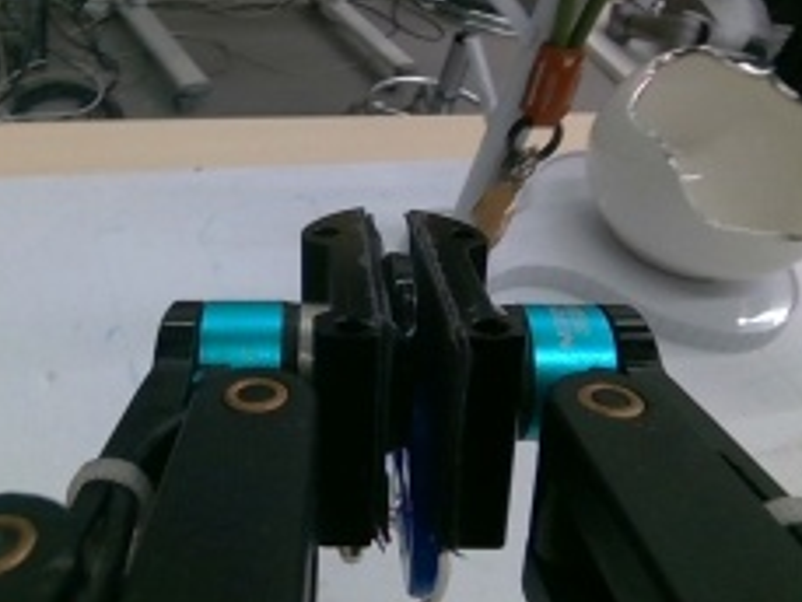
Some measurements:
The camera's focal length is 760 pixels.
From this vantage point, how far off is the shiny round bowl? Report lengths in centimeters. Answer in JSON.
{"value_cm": 47.2}
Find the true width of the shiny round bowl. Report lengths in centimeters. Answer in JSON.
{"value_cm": 12.7}
